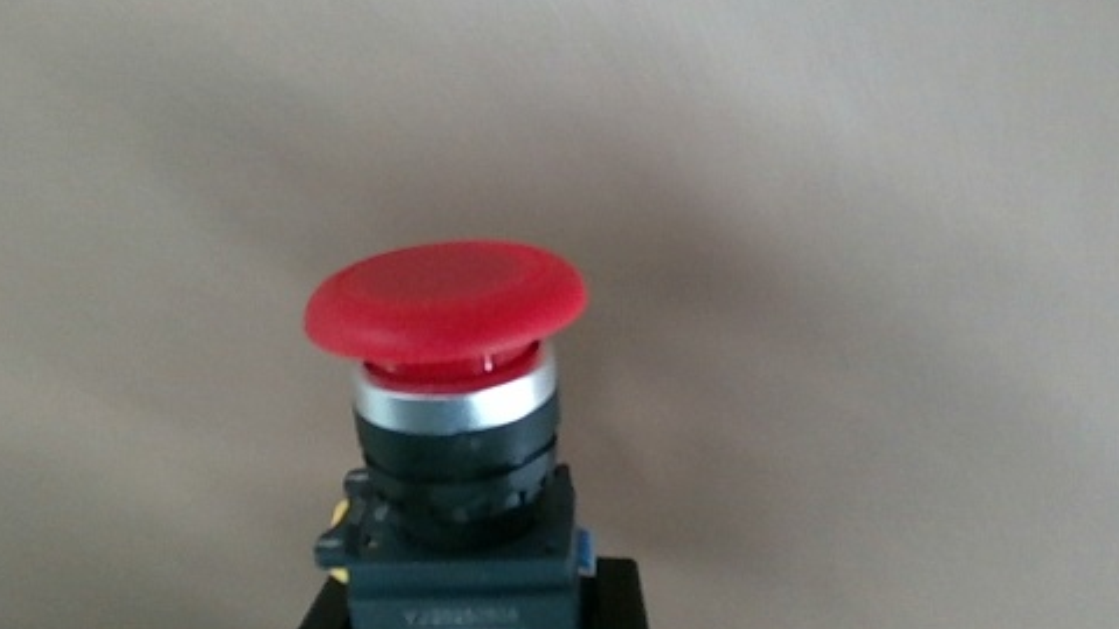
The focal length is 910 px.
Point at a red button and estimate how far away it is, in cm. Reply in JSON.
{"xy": [448, 299], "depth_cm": 13.0}
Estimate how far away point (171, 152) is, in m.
0.193
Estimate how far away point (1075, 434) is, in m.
0.193
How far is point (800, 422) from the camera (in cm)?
19.7
